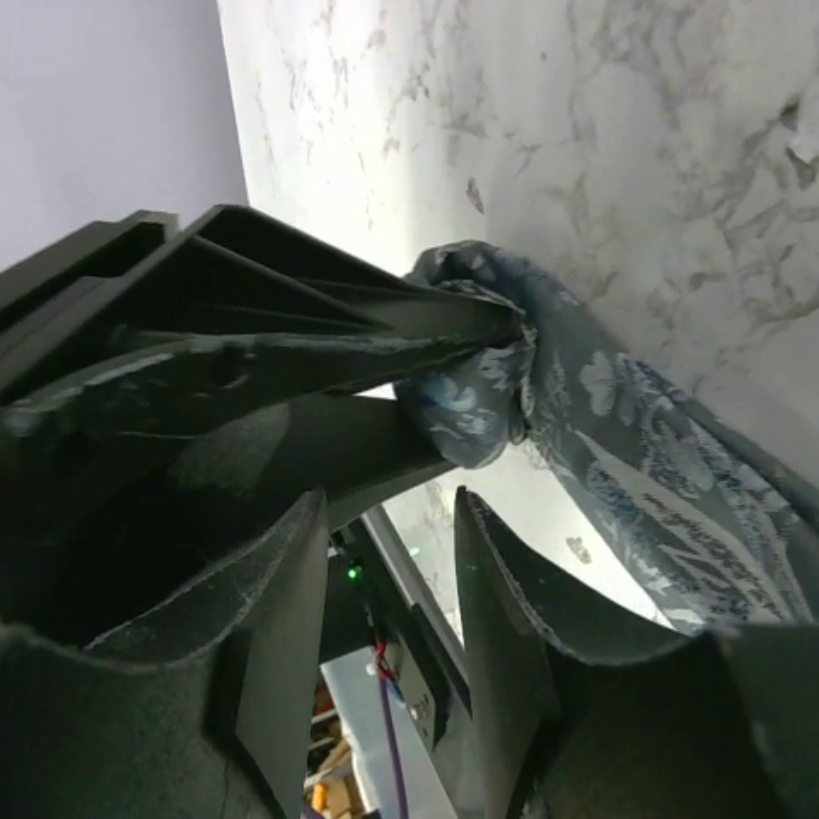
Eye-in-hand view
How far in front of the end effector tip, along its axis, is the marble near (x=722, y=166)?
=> ~21 mm
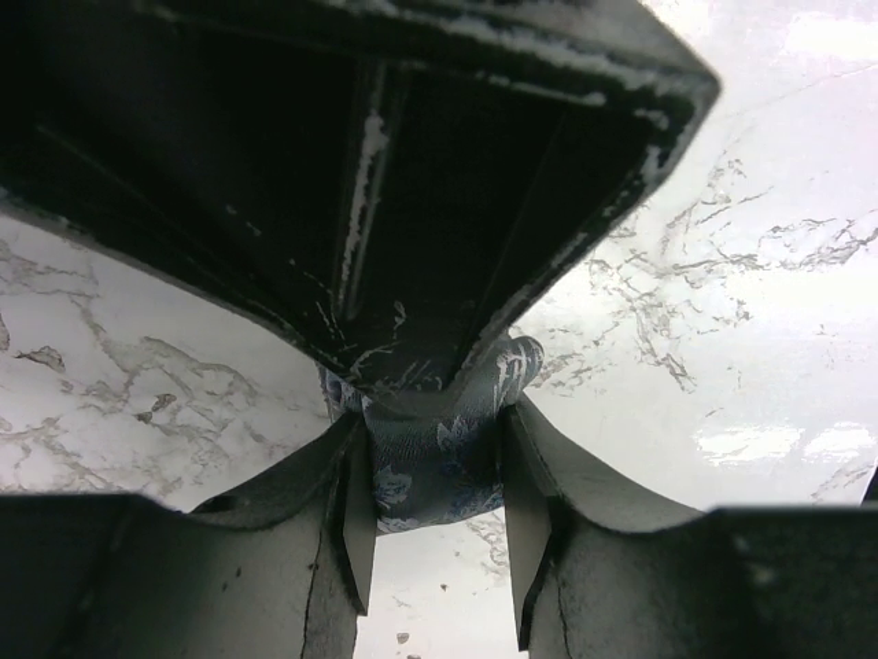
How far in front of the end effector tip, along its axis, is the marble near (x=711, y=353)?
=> ~27 mm
